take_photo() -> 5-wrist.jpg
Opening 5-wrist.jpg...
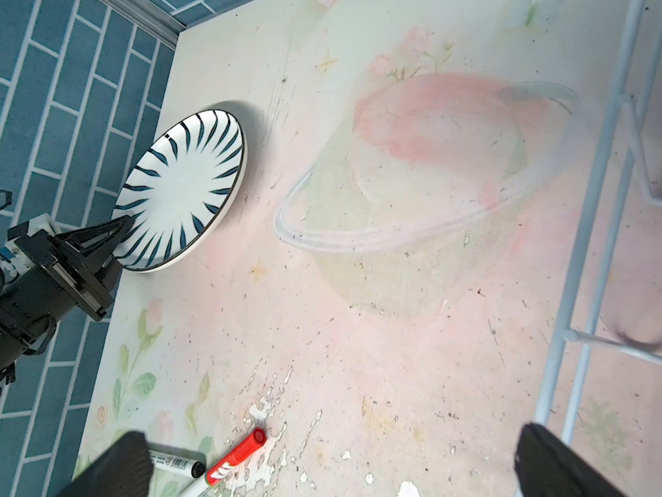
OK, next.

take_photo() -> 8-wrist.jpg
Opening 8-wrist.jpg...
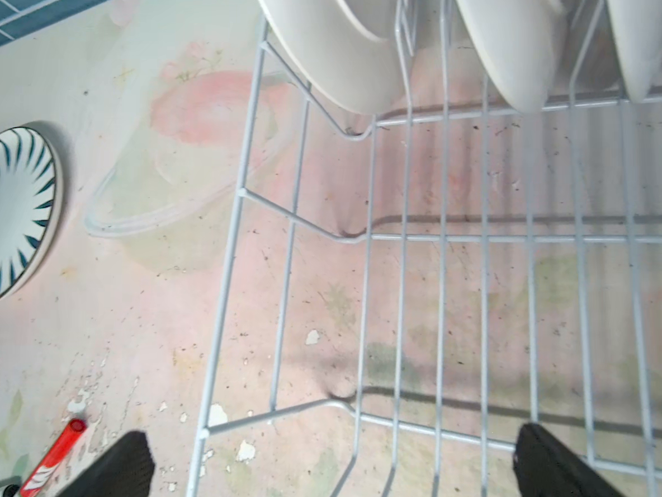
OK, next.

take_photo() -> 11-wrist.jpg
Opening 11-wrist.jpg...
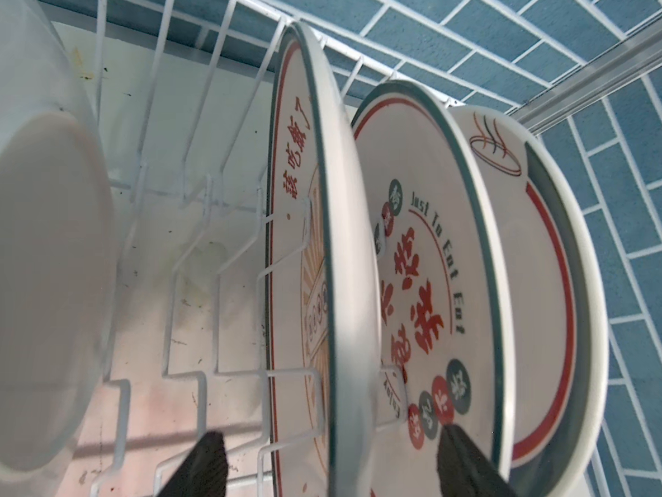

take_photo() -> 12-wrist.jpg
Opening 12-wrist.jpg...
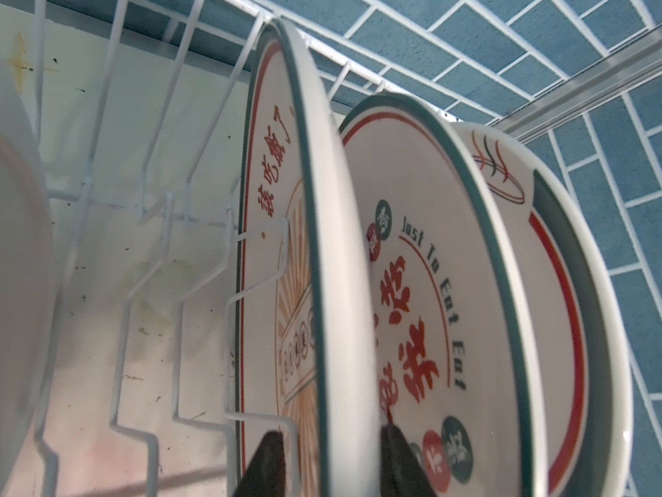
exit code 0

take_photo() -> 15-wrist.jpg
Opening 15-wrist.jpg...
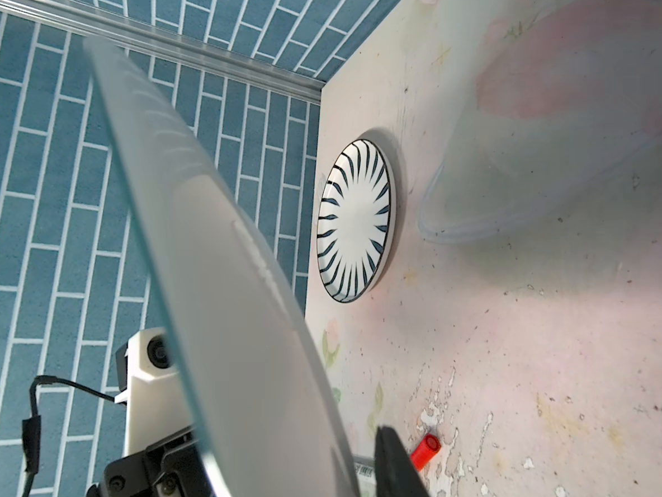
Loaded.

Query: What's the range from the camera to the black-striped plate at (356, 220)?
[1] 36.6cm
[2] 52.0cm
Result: [2] 52.0cm
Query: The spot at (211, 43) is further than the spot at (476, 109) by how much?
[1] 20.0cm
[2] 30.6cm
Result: [2] 30.6cm
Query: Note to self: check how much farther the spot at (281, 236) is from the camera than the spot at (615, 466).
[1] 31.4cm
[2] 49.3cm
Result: [2] 49.3cm
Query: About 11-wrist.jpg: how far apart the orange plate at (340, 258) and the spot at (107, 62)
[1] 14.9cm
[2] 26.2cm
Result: [2] 26.2cm
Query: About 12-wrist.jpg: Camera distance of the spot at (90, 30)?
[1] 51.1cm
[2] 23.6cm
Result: [2] 23.6cm
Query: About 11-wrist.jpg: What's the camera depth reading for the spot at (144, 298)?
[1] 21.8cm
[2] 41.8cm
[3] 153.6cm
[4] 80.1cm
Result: [1] 21.8cm
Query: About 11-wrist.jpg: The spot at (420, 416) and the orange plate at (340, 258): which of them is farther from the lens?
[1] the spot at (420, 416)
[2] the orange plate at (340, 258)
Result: [1] the spot at (420, 416)
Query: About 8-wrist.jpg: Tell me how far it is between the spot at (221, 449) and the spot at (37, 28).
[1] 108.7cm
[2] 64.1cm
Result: [2] 64.1cm
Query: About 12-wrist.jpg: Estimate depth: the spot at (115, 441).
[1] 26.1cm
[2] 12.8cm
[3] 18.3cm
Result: [3] 18.3cm
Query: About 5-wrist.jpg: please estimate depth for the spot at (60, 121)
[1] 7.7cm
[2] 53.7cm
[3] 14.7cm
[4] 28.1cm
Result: [2] 53.7cm
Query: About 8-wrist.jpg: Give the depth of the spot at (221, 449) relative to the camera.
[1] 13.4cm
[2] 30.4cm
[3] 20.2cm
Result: [2] 30.4cm
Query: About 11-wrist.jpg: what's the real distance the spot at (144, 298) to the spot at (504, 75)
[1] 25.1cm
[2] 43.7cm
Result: [2] 43.7cm
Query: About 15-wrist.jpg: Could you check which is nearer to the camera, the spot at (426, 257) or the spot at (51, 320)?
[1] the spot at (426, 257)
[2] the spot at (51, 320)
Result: [1] the spot at (426, 257)
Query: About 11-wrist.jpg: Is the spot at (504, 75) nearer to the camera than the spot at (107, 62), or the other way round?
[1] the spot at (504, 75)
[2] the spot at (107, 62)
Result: [2] the spot at (107, 62)
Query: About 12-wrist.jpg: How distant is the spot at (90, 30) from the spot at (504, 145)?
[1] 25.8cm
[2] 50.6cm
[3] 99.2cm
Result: [1] 25.8cm
